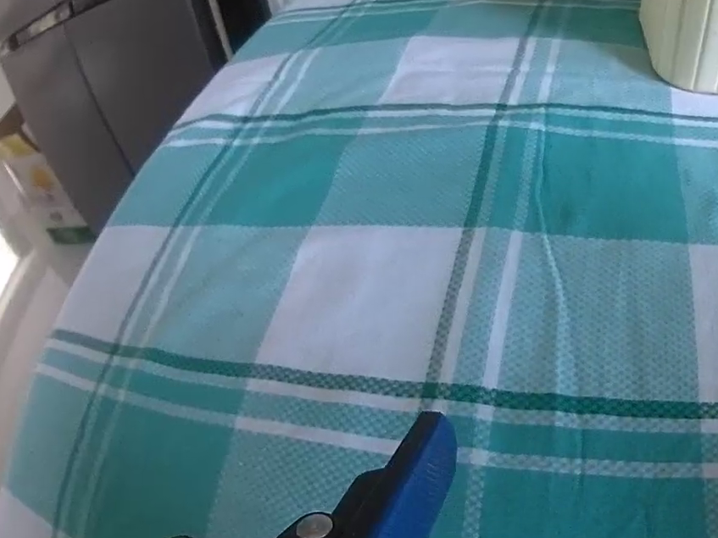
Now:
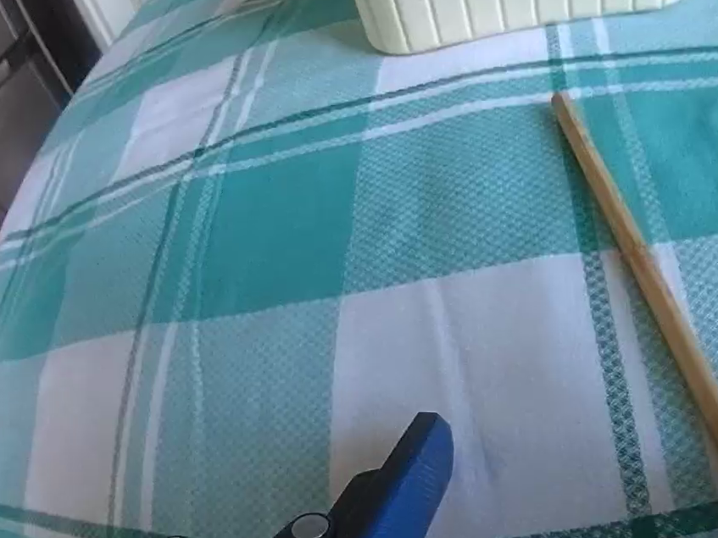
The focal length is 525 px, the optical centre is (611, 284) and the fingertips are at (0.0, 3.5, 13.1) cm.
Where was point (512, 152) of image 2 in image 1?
out of view
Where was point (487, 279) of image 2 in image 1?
out of view
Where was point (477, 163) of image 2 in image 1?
out of view
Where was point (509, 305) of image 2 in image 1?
out of view
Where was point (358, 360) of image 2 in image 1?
[709, 287]
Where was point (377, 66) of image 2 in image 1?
[668, 92]
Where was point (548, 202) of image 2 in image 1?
out of view
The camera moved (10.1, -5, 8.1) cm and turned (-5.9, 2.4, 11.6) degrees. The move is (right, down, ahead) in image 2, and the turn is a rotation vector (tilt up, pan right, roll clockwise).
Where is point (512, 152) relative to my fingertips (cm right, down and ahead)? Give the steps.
Match in image 1: out of view, so can't triangulate
Estimated depth ≈ 17.3 cm
Right of the camera ≈ -3.4 cm
Down from the camera ≈ -4.5 cm
From the fingertips = (right, down, depth) − fingertips = (-3.4, -4.5, 17.3) − (0.0, 3.5, 13.1) = (-3.4, -8.0, 4.2) cm
Would the fingertips close on that exact spot? no
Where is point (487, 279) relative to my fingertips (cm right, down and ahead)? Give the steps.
Match in image 1: out of view, so can't triangulate
Estimated depth ≈ 14.8 cm
Right of the camera = (x − centre x) × depth / focal length = (487 − 611) × 14.8 / 525 = -3.5 cm
Down from the camera = (y − centre y) × depth / focal length = (279 − 284) × 14.8 / 525 = -0.1 cm
From the fingertips = (right, down, depth) − fingertips = (-3.5, -0.1, 14.8) − (0.0, 3.5, 13.1) = (-3.5, -3.6, 1.7) cm
Would the fingertips close on that exact spot? no
